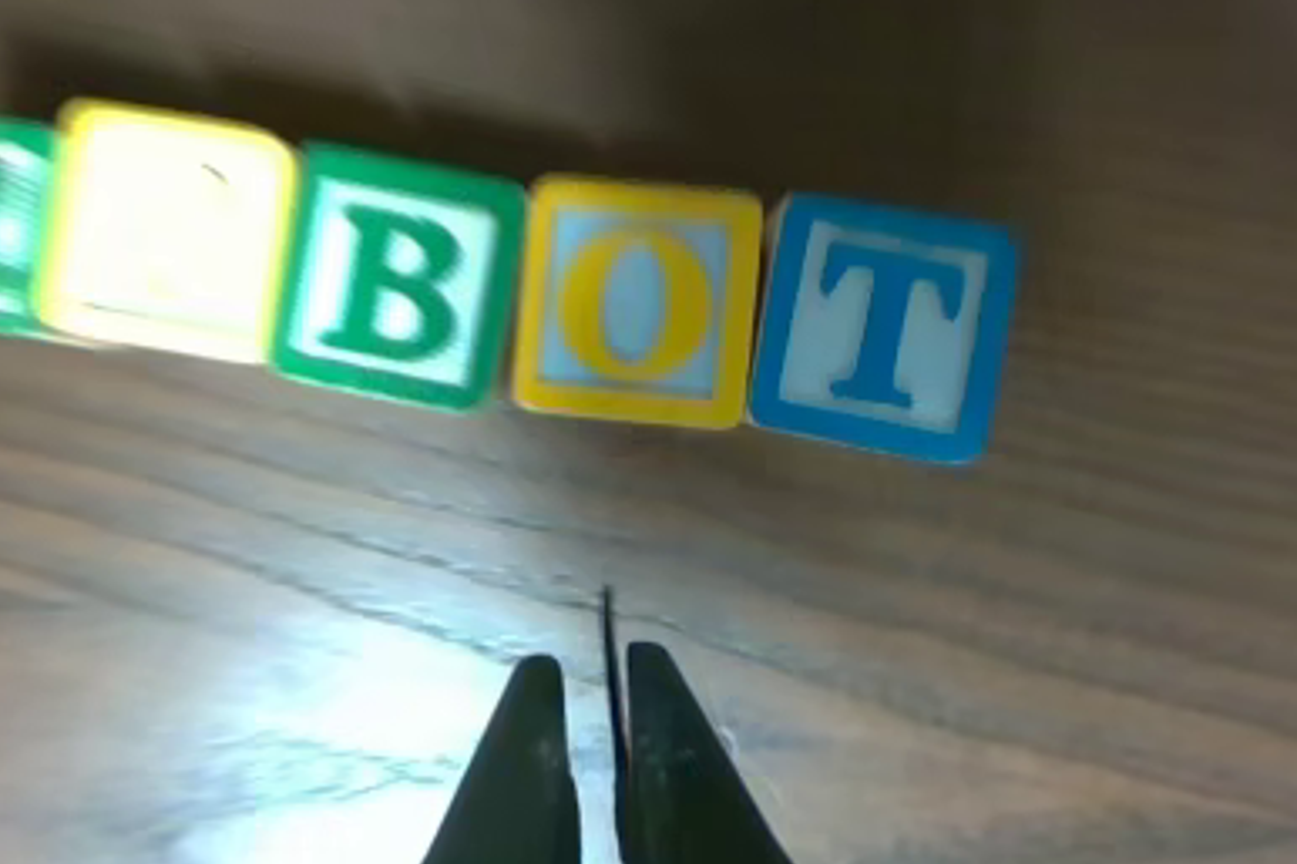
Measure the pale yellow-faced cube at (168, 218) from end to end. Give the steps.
Real size ≈ 3.0 cm
Edges: (148, 345), (185, 116)
Size in the image = sqrt((185 - 148)^2 + (345 - 116)^2) = 232 px
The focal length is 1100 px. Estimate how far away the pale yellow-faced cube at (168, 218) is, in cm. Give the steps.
Distance from the camera = focal length * real size / size in the image = 1100 * 3.0 / 232 = 14.2 cm
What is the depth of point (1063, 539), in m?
0.166
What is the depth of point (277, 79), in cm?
17.2
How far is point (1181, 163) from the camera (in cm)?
16.5
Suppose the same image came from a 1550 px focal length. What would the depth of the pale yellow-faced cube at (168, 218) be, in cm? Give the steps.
Distance from the camera = focal length * real size / size in the image = 1550 * 3.0 / 232 = 20.0 cm
